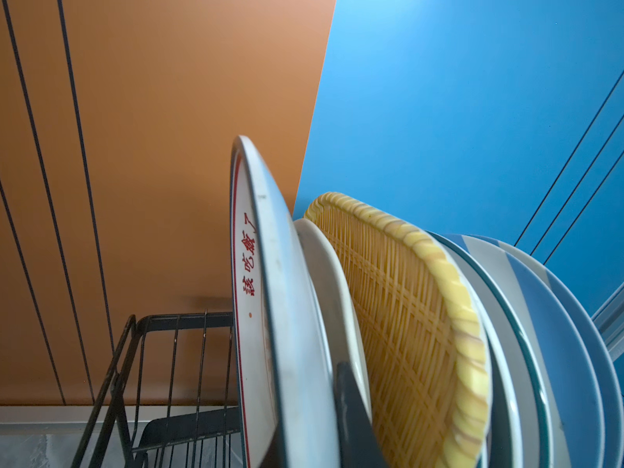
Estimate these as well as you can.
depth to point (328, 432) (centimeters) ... 6.1
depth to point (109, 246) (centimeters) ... 30.4
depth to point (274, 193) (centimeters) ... 8.7
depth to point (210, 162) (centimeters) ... 27.1
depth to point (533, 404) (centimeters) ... 11.8
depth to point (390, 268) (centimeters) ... 13.6
